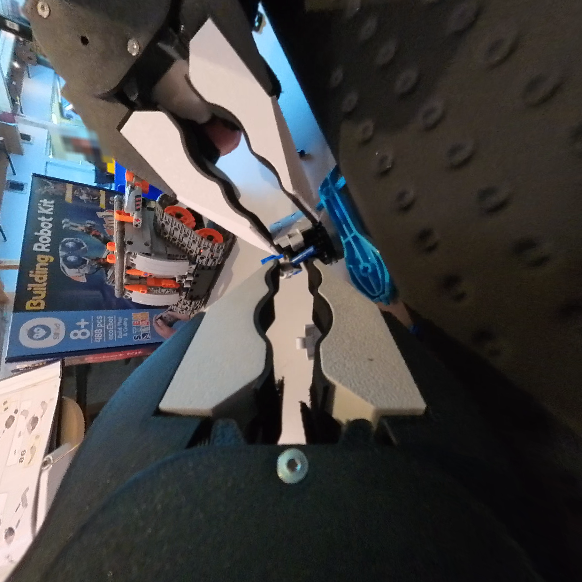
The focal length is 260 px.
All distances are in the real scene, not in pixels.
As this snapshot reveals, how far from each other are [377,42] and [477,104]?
6.7 centimetres

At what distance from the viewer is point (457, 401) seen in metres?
0.06

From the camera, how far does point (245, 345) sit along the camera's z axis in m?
0.08

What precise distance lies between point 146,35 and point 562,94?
0.524ft

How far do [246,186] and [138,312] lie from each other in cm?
29.0

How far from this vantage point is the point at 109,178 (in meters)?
3.38

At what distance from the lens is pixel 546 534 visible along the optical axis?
78 millimetres

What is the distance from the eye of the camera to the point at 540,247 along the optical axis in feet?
0.25

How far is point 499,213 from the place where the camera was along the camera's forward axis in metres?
0.08

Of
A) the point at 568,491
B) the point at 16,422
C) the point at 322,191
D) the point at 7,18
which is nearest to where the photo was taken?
the point at 568,491

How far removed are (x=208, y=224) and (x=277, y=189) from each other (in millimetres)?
148

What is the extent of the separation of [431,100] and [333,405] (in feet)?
0.40

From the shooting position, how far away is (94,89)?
0.12 metres

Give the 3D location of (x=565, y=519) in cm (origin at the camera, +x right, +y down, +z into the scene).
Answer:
(7.9, 6.6, 7.4)

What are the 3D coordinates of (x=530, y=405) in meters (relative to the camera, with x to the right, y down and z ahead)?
(0.074, 0.035, 0.079)

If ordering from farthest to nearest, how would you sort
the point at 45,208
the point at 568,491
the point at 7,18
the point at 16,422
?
the point at 7,18
the point at 45,208
the point at 16,422
the point at 568,491

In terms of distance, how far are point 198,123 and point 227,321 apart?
0.456 feet

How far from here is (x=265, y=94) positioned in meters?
0.12

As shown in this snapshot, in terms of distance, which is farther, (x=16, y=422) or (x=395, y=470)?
(x=16, y=422)

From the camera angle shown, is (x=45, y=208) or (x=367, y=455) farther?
(x=45, y=208)

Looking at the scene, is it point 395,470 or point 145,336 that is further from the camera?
point 145,336

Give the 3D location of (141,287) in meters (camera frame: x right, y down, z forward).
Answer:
(-0.179, -0.005, 0.312)

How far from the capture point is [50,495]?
0.28 meters
